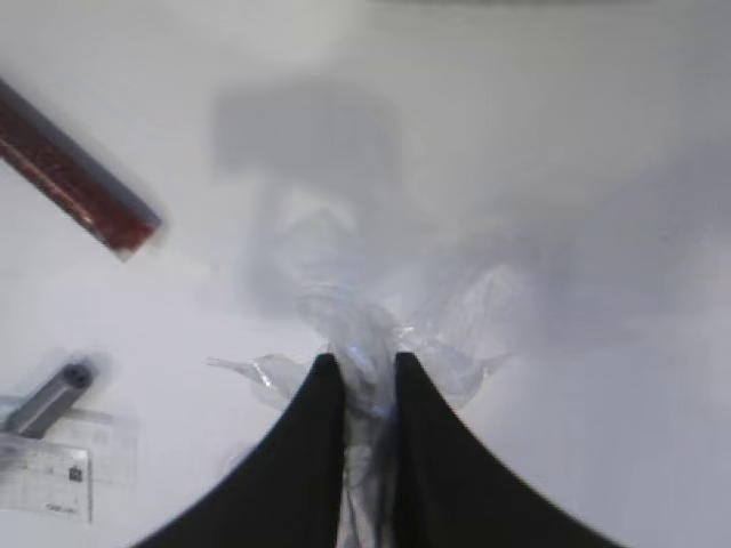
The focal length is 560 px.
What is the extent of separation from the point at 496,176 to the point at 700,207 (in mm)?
58

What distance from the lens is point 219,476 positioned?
207 mm

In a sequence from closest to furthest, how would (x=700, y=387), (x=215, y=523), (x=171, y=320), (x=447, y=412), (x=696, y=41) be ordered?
(x=215, y=523)
(x=447, y=412)
(x=696, y=41)
(x=700, y=387)
(x=171, y=320)

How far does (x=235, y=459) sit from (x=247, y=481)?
0.142 m

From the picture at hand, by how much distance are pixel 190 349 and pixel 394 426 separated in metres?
0.116

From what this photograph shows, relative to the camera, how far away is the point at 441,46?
16.0 centimetres

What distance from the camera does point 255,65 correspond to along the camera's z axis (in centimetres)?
16.9

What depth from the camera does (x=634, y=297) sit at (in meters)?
0.170

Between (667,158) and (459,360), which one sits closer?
(667,158)

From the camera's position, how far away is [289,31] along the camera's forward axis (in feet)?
0.540

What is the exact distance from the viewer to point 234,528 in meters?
0.063

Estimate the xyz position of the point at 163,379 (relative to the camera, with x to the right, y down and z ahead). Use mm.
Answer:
(-73, 45, 201)

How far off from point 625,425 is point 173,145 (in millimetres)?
169

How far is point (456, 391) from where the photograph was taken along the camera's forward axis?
18.5cm

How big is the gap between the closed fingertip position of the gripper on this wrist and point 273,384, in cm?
8.2

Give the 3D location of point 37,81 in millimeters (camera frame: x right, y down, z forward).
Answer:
(-105, -55, 180)

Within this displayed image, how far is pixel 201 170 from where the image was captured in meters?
0.179

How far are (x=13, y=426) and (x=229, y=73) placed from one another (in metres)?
0.147

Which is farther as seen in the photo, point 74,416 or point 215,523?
point 74,416

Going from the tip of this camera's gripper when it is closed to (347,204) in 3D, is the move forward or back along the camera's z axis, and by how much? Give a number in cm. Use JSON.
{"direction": "forward", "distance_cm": 5.4}

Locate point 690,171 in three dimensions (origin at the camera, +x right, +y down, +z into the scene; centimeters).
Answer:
(9.1, -2.3, 15.9)

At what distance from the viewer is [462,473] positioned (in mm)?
75

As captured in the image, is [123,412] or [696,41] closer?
[696,41]

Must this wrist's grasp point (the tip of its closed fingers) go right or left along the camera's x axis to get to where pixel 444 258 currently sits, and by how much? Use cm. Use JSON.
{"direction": "right", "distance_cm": 2.5}

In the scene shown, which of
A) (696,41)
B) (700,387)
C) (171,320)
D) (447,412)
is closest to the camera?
(447,412)

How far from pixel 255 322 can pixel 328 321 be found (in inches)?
1.00

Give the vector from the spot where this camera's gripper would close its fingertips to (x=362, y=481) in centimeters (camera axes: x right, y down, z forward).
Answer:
(0.0, 2.0, -0.9)
